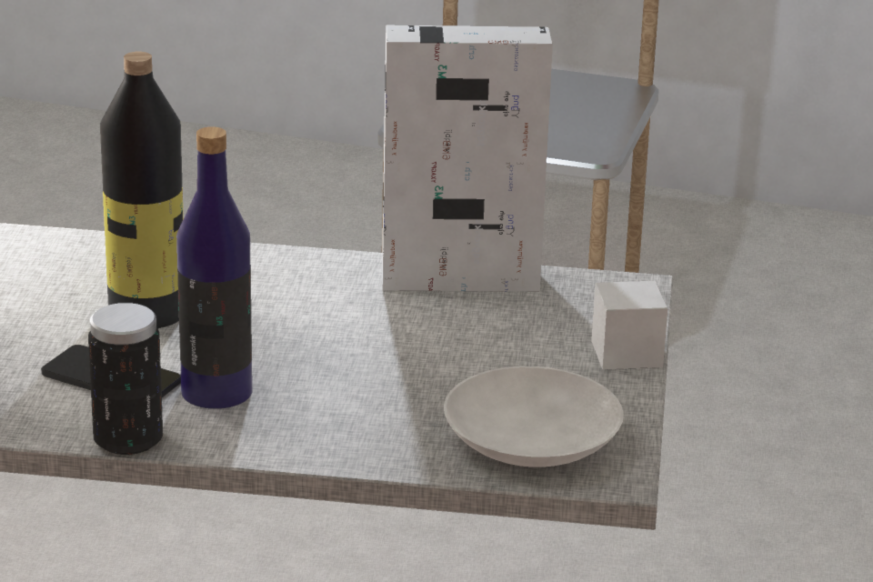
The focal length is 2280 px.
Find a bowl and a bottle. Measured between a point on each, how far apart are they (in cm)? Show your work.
Bowl: pixel (533, 415), depth ~ 241.1 cm
Bottle: pixel (214, 286), depth ~ 234.8 cm
Offset across the image ~ 35.8 cm
Depth offset = 241.1 - 234.8 = 6.3 cm
Distance = sqrt(offset across the image**2 + depth offset**2) = sqrt(35.8**2 + 6.3**2) = 36.4 cm
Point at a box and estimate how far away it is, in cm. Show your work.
Location: (465, 157)
Edge pixels: (465, 290), (469, 26)
Apparent size = sqrt((469 - 465)**2 + (290 - 26)**2) = 264 px
True size ~ 31.5 cm
Depth = focal length * true size / apparent size = 2280 * 31.5 / 264 = 272.0 cm
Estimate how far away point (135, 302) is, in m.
2.552
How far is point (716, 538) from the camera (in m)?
3.728
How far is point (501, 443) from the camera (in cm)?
235.9
